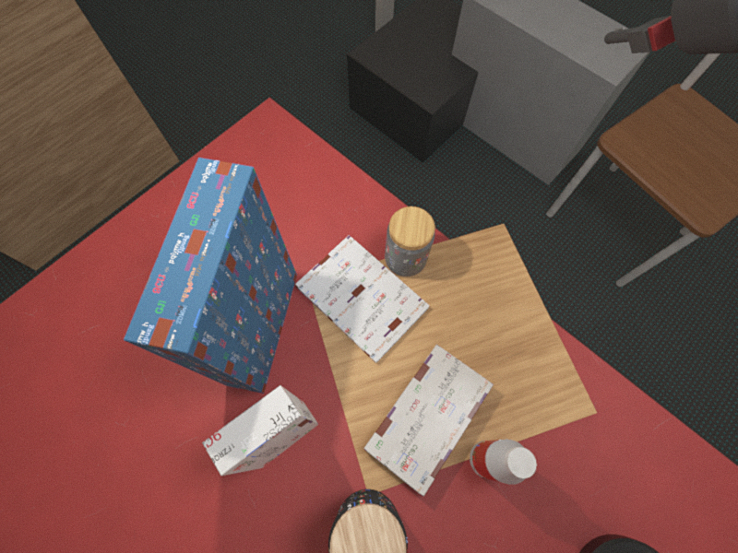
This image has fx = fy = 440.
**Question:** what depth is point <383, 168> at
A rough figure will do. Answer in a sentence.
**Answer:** Relative to the camera, point <383, 168> sits at a depth of 1.9 metres.

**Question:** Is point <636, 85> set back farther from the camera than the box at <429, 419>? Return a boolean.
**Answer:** True

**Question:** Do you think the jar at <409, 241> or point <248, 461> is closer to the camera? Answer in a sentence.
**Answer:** Of the jar at <409, 241> and point <248, 461>, the shallower in depth is point <248, 461>.

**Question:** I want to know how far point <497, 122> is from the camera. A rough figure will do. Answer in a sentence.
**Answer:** The camera is separated from point <497, 122> by 1.8 metres.

